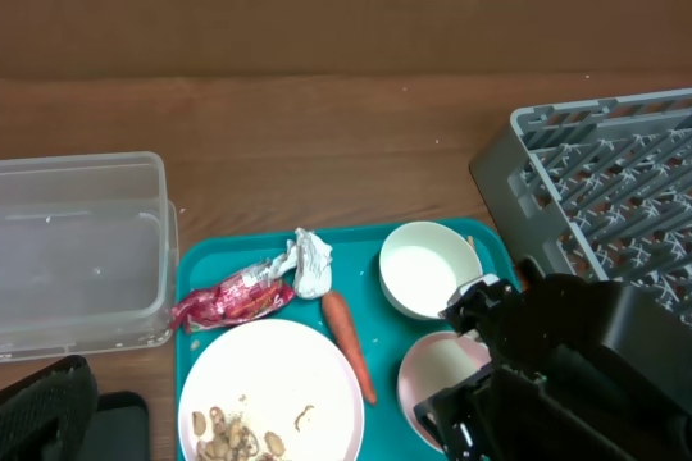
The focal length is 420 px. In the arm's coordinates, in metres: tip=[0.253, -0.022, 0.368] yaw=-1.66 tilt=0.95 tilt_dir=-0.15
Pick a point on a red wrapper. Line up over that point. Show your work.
Red wrapper: at (224, 305)
Going straight down, the gripper lands at: (260, 437)
Error right in the image ≈ -0.045 m
Error up in the image ≈ 0.132 m
Image right, in the arm's axes = (cos(yaw), sin(yaw)) = (cos(-1.66), sin(-1.66)) = (-0.089, -0.996)
Image up, in the arm's axes = (-sin(yaw), cos(yaw)) = (0.996, -0.089)
Move = error right × image right + error up × image up = -0.045 × (-0.089, -0.996) + 0.132 × (0.996, -0.089) = (0.135, 0.033) m
Target = tip + move = (0.253, -0.022) + (0.135, 0.033) = (0.388, 0.011) m
Distance to move = √(0.135² + 0.033²) = 0.139 m
Lined up already (within 0.02 m)? 0.139 ≥ 0.02, so no
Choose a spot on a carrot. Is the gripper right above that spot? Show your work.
Carrot: at (333, 302)
Going straight down, the gripper lands at: (260, 437)
Error right in the image ≈ 0.077 m
Error up in the image ≈ 0.137 m
Image right, in the arm's axes = (cos(yaw), sin(yaw)) = (cos(-1.66), sin(-1.66)) = (-0.089, -0.996)
Image up, in the arm's axes = (-sin(yaw), cos(yaw)) = (0.996, -0.089)
Move = error right × image right + error up × image up = 0.077 × (-0.089, -0.996) + 0.137 × (0.996, -0.089) = (0.130, -0.089) m
Target = tip + move = (0.253, -0.022) + (0.130, -0.089) = (0.383, -0.111) m
Distance to move = √(0.130² + (-0.089)²) = 0.158 m
Lined up (within 0.02 m)? 0.158 ≥ 0.02, so no
